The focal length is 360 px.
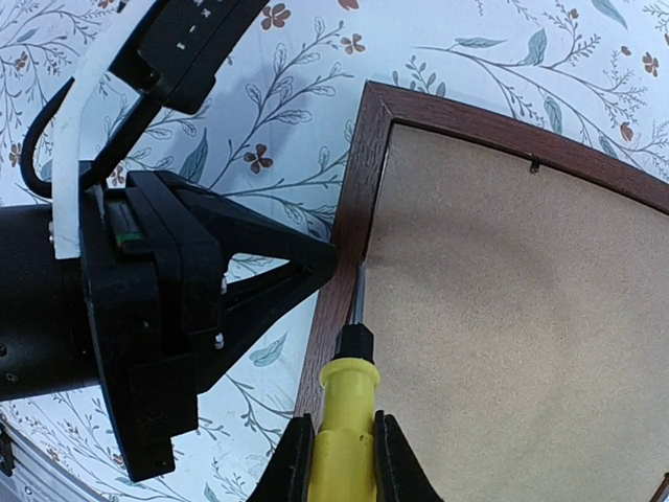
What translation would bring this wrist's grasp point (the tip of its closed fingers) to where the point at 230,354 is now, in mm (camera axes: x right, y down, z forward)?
(-38, -16, 23)

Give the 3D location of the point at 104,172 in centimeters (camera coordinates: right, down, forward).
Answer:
(-6.5, -2.2, 8.4)

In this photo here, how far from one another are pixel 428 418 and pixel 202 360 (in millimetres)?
126

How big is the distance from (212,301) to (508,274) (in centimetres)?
14.2

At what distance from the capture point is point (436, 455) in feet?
0.572

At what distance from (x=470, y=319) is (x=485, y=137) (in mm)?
87

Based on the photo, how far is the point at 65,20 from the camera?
0.541 ft

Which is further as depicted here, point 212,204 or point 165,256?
point 212,204

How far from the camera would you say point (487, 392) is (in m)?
0.168

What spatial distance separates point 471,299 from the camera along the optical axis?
16.3 centimetres

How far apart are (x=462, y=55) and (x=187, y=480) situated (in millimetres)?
312

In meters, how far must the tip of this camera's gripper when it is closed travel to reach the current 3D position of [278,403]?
0.102

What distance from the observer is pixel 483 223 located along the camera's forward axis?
15.8cm

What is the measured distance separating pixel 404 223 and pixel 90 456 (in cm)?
29.1

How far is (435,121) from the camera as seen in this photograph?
148mm

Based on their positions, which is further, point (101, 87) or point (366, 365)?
point (101, 87)

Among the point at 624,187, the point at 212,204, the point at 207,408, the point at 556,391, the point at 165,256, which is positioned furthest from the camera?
the point at 207,408

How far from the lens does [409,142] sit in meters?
0.155

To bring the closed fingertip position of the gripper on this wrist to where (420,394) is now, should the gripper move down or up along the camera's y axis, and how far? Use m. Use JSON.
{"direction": "down", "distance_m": 0.023}

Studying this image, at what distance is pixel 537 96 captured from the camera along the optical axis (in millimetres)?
156

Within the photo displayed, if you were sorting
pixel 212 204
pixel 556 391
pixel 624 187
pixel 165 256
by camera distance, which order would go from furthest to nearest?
1. pixel 556 391
2. pixel 624 187
3. pixel 212 204
4. pixel 165 256

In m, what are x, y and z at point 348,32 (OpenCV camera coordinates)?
(0.006, -0.110, 0.159)

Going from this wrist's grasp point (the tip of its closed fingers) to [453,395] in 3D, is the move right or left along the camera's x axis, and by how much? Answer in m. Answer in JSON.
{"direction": "right", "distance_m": 0.060}

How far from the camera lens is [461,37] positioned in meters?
0.155

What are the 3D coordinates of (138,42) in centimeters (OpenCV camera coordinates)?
(-4.5, -4.7, 6.3)

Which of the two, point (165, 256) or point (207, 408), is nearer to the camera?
point (165, 256)

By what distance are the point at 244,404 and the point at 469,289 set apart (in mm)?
137
